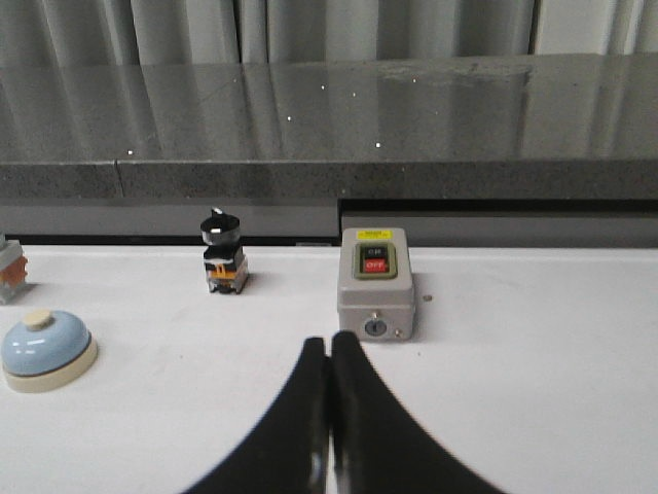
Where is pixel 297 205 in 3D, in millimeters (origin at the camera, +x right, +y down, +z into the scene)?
(-28, -30, 513)

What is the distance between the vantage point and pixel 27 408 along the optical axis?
1.138ft

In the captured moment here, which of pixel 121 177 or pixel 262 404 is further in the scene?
pixel 121 177

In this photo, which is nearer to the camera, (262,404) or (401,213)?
(262,404)

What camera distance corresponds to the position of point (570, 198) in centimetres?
46.9

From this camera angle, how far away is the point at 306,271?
1.608 feet

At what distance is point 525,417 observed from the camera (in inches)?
12.64

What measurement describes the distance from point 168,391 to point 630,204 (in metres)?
0.44

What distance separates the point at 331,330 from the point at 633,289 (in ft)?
0.87

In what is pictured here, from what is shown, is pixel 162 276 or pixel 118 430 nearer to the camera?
pixel 118 430

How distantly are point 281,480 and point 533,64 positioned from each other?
0.96 m

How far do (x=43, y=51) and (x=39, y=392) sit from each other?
3.370 feet

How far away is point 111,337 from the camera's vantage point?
1.353ft

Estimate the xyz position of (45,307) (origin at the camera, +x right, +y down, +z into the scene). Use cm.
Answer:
(-25.0, 6.4, 45.7)

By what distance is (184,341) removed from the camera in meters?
0.40

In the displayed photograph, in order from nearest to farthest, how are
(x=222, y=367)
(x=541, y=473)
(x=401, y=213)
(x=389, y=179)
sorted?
(x=541, y=473)
(x=222, y=367)
(x=389, y=179)
(x=401, y=213)

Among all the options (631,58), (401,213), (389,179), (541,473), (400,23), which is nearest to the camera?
(541,473)

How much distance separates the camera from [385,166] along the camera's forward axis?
47.5 centimetres

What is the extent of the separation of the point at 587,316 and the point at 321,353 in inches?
14.80

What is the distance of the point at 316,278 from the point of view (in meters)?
0.48

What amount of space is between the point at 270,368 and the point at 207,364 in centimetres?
4.9

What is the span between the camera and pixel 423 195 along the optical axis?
484mm

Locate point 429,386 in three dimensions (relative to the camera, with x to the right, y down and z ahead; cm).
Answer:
(7.1, 10.4, 34.8)
